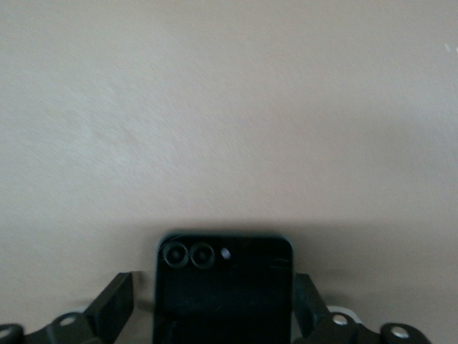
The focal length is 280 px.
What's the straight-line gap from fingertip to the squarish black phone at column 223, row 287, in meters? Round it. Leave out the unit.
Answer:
0.02
